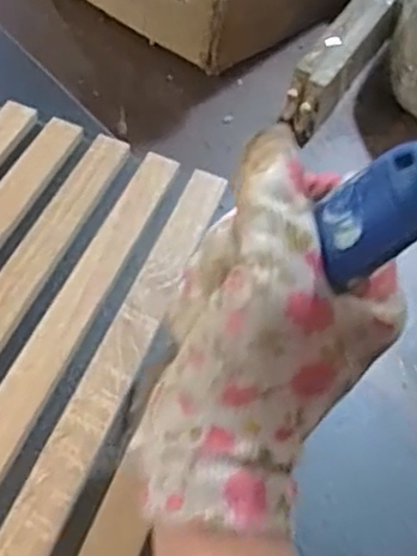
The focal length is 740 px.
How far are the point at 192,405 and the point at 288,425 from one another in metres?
0.029

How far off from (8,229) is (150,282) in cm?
8.0

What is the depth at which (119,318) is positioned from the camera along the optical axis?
1.187 feet

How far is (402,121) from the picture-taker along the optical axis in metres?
0.638

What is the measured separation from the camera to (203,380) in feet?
0.772

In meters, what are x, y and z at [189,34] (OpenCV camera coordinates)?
(-0.015, -0.212, 0.626)

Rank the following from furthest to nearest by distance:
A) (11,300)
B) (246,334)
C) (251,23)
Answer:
1. (251,23)
2. (11,300)
3. (246,334)

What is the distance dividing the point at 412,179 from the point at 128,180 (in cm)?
22.9

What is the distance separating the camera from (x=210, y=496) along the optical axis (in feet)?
0.747

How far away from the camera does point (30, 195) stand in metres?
0.397

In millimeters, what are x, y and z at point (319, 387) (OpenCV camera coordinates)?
(33, 32, 239)

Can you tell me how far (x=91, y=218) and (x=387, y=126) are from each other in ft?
1.101

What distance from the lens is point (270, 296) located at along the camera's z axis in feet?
0.731

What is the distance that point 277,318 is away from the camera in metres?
0.223

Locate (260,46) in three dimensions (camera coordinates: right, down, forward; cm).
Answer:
(4.9, -21.4, 67.2)

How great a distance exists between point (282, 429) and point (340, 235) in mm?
61

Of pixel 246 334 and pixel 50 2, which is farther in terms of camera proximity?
pixel 50 2

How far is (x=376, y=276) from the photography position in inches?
9.68

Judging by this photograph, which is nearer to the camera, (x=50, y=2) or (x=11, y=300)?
(x=11, y=300)

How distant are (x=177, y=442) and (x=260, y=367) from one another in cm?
3.6

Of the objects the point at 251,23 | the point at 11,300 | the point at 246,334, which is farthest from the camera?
the point at 251,23

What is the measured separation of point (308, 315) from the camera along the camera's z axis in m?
0.228
